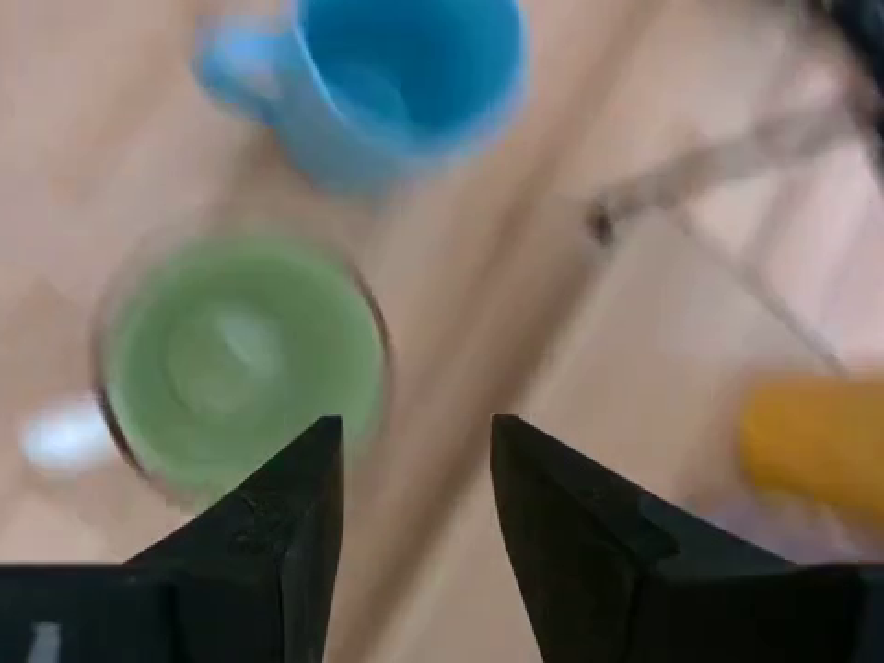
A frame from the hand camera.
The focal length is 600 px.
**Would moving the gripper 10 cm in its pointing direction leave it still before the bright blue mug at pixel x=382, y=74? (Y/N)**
Y.

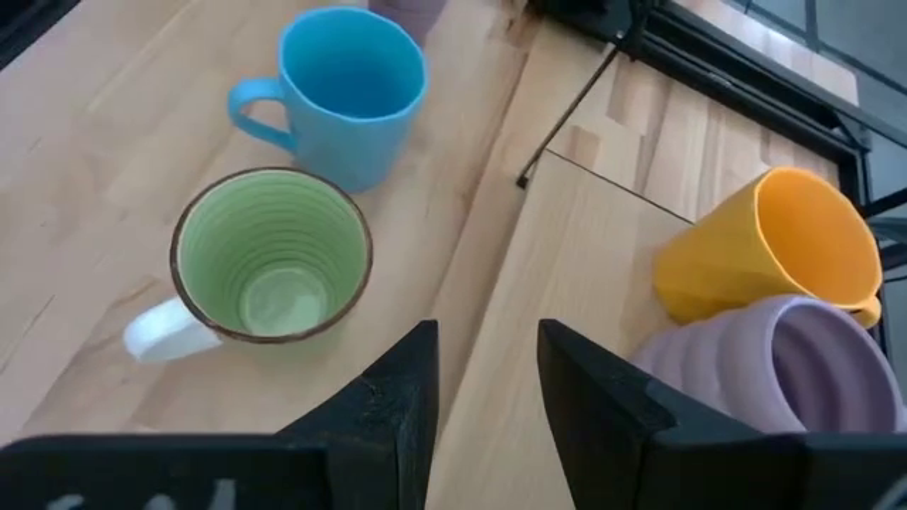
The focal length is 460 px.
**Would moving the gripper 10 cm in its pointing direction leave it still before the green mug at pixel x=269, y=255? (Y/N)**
Y.

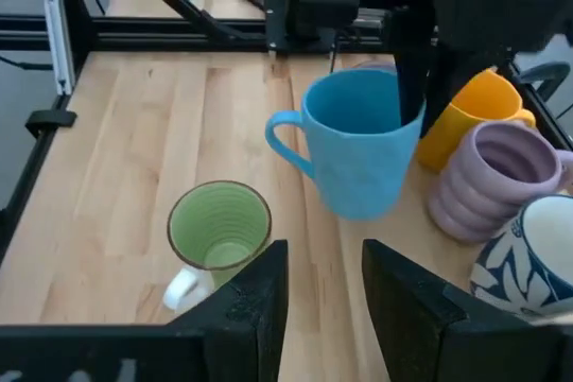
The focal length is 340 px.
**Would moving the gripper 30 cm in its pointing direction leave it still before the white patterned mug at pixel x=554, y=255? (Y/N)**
N.

